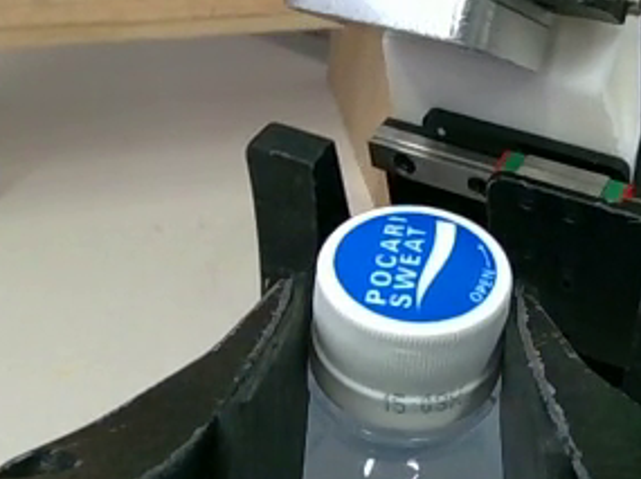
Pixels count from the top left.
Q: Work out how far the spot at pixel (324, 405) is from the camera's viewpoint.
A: 143 millimeters.
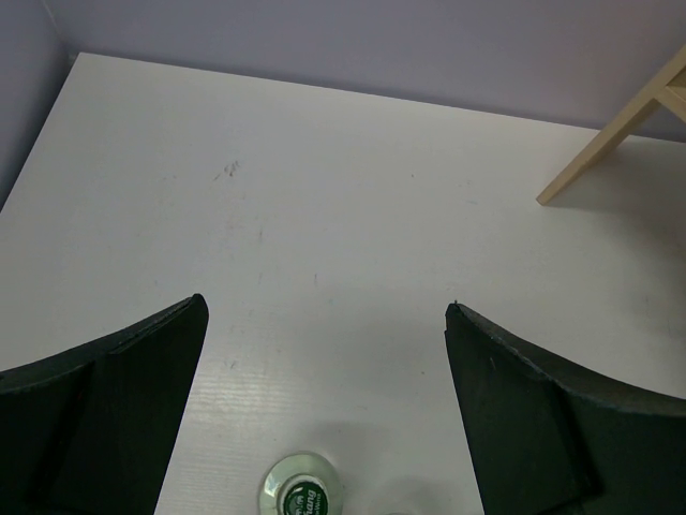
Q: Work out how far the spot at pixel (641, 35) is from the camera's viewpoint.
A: 542 millimeters.
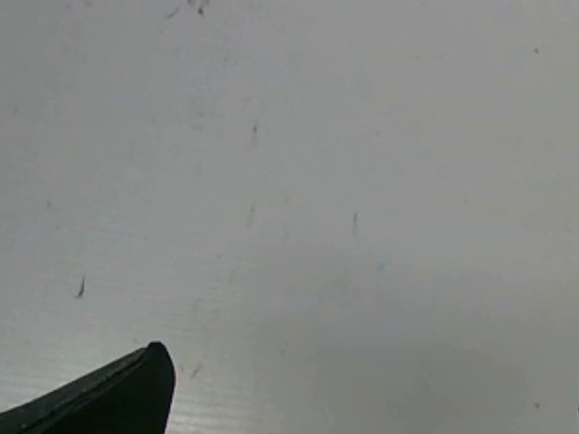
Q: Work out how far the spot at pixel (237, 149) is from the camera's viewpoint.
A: 471 millimeters.
